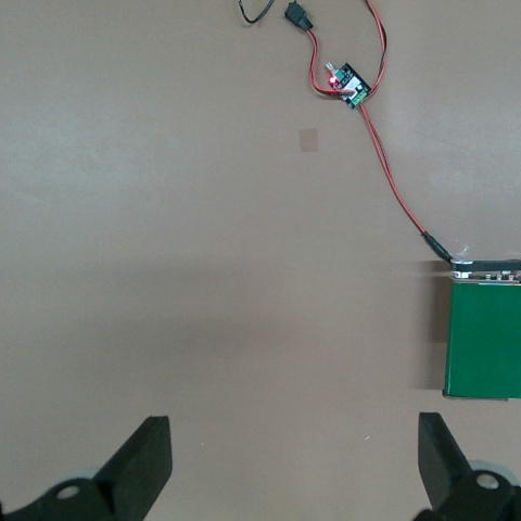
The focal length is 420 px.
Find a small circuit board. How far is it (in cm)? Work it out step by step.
Location: (345, 78)
Edge pixels: (328, 63), (363, 100)
Apparent span = sqrt((363 - 328)^2 + (100 - 63)^2) = 51 px
Actual span: about 6.7 cm
Distance from the camera = focal length * actual span / apparent span = 420 * 6.7 / 51 = 55.2 cm
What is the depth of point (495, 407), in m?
0.611
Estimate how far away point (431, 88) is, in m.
0.550
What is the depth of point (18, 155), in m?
0.579
